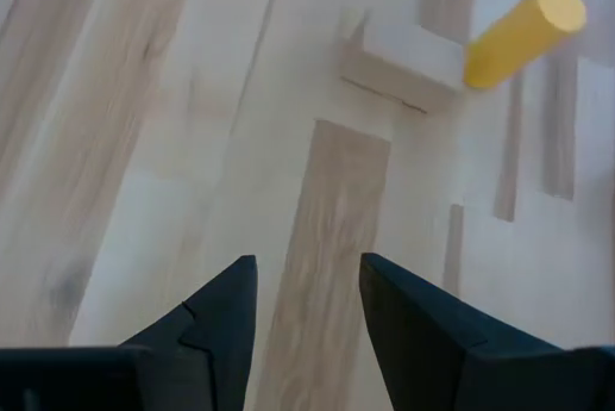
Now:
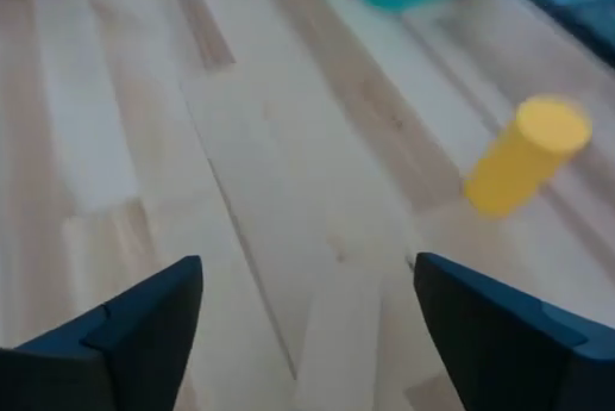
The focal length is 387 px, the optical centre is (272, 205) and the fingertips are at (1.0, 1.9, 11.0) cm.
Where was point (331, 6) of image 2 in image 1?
out of view
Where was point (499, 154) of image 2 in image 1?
[509, 26]
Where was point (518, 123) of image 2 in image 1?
out of view
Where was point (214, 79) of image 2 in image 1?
out of view
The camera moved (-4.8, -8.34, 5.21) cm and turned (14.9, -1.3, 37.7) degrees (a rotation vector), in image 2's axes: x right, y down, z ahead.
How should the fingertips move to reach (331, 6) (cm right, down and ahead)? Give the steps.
Match in image 1: out of view, so can't triangulate
Depth: about 30.5 cm
Right of the camera = (x - centre x) * depth / focal length = (331 - 272) * 30.5 / 387 = 4.6 cm
Down from the camera = (y - centre y) * depth / focal length = (6 - 205) * 30.5 / 387 = -15.7 cm
Offset = (right, down, depth) - fingertips = (4.6, -15.7, 30.5) - (1.0, 1.9, 11.0) = (3.6, -17.6, 19.5) cm
Between the fingers? no
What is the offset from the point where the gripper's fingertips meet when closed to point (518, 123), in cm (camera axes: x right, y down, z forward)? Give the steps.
Match in image 1: out of view, so can't triangulate
Depth: about 16.6 cm
Right of the camera = (x - centre x) * depth / focal length = (518 - 272) * 16.6 / 387 = 10.6 cm
Down from the camera = (y - centre y) * depth / focal length = (123 - 205) * 16.6 / 387 = -3.5 cm
Offset = (right, down, depth) - fingertips = (10.6, -3.5, 16.6) - (1.0, 1.9, 11.0) = (9.6, -5.4, 5.6) cm
Between the fingers? no
